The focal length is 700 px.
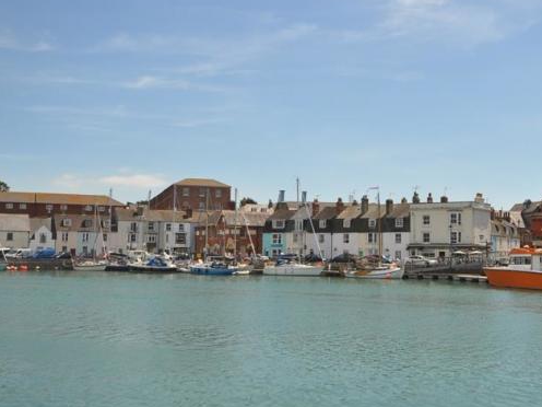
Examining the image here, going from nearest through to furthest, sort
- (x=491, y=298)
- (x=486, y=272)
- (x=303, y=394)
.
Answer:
1. (x=303, y=394)
2. (x=491, y=298)
3. (x=486, y=272)

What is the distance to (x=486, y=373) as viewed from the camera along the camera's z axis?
2335 centimetres

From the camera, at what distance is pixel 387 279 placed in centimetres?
7850

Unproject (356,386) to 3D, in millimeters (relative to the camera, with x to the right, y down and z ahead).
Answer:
(2605, 5548, 21292)

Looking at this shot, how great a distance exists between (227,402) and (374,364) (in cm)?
726

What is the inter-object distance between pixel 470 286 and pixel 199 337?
43125 millimetres

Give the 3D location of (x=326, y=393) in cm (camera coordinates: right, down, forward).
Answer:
(161, 552, 2052)

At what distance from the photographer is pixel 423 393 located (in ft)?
67.4

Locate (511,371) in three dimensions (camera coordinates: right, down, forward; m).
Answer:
(8.24, 5.74, 23.72)

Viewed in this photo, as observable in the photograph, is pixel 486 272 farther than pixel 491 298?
Yes

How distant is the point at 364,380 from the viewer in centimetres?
2227

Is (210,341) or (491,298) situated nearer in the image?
(210,341)

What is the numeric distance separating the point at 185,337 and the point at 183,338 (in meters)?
0.35

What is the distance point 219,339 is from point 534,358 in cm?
1313

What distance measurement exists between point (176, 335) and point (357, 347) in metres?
8.60

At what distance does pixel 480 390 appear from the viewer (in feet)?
68.5

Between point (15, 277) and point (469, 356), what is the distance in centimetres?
6558

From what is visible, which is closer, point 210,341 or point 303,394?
point 303,394

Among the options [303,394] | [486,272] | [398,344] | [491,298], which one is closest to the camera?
[303,394]

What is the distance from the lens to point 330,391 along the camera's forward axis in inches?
819

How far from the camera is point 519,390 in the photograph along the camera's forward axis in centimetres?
2086

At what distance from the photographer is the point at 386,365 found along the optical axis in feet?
81.1

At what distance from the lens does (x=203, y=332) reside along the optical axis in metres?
33.5
